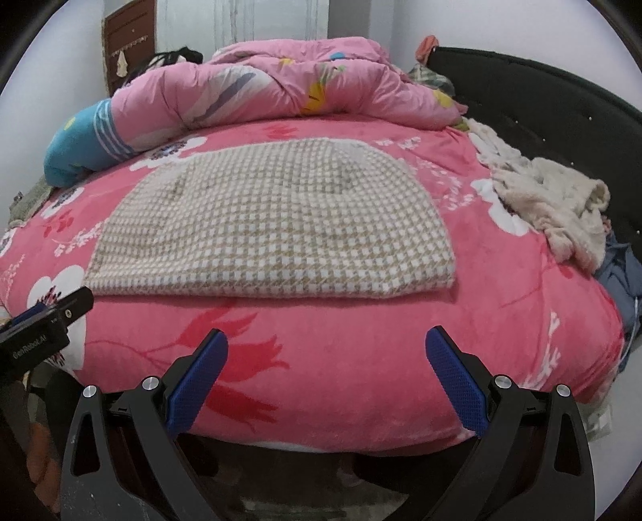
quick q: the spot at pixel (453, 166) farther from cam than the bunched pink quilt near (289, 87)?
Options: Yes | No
No
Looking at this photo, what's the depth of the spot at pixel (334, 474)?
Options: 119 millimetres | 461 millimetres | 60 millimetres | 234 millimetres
461 millimetres
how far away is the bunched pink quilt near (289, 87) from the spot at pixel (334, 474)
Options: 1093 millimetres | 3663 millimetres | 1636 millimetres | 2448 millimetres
1093 millimetres
